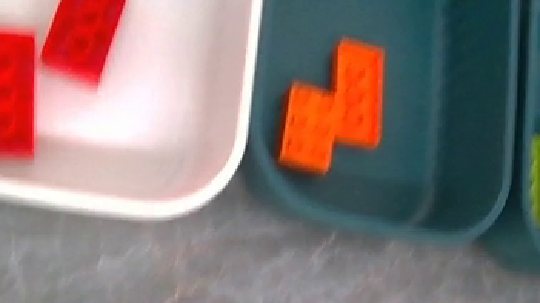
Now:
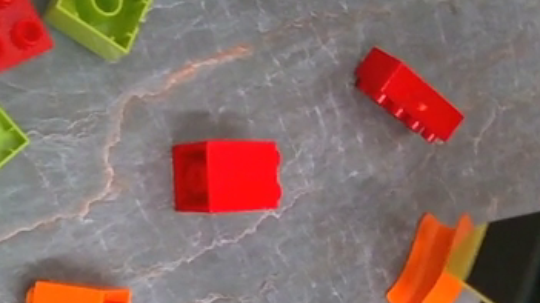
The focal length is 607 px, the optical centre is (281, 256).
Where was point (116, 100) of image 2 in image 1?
out of view
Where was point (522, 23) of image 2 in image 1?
out of view
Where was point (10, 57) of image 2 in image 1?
out of view
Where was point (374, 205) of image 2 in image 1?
out of view
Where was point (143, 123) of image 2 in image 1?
out of view
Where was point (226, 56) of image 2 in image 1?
out of view
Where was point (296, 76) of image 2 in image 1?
out of view
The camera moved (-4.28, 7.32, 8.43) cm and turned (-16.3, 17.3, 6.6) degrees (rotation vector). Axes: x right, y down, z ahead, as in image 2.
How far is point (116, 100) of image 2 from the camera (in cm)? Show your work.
Same point in image 1: out of view, so can't triangulate
Depth ≈ 26.6 cm
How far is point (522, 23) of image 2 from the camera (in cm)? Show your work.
Same point in image 1: out of view, so can't triangulate
Depth ≈ 45.6 cm
